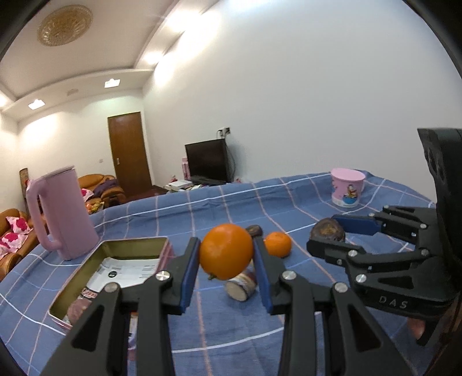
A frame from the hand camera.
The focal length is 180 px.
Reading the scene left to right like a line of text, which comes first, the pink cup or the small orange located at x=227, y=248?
The small orange.
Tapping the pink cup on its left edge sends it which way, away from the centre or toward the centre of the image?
Away from the centre.
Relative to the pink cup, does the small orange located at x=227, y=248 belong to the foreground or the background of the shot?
The foreground.
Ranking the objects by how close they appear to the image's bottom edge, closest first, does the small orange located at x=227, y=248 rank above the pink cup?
Yes.
